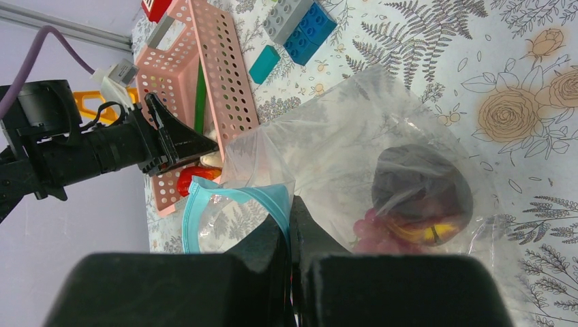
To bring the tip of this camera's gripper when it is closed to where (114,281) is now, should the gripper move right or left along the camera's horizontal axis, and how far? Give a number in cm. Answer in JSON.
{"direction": "left", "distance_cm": 1.9}

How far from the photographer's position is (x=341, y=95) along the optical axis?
33.7cm

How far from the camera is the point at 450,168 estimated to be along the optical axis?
0.25 m

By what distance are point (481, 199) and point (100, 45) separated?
0.94m

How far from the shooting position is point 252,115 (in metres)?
0.42

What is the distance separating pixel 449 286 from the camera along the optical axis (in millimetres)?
31

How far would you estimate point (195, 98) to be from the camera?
552mm

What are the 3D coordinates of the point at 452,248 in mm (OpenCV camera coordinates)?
(129, 65, 235)

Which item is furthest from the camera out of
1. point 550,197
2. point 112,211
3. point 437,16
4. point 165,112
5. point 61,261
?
point 112,211

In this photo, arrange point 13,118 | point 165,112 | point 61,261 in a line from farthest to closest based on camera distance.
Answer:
point 61,261
point 165,112
point 13,118

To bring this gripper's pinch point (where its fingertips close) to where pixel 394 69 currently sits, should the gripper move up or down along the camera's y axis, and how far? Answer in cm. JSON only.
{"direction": "up", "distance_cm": 11.7}

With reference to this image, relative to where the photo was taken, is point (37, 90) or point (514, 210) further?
point (37, 90)

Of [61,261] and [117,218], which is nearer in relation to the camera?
[61,261]

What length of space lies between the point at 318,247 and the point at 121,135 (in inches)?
14.50

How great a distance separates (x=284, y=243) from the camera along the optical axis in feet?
0.28

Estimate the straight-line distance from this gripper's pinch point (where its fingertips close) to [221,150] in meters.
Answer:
0.23

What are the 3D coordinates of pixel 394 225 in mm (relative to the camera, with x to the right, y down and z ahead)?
(84, 48, 240)

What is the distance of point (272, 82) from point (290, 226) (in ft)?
1.12

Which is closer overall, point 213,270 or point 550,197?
point 213,270

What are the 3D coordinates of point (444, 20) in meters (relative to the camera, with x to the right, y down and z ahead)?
(0.138, -0.133, 0.265)

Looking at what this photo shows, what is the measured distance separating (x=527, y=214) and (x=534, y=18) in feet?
0.50

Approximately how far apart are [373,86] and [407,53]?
0.04 m

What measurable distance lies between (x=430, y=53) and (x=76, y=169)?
39.4 centimetres

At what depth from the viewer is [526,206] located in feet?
0.74

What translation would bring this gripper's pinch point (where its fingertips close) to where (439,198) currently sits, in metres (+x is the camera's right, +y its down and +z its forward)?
(0.118, 0.007, 0.082)

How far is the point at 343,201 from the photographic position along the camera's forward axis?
31.9 cm

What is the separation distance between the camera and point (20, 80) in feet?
0.99
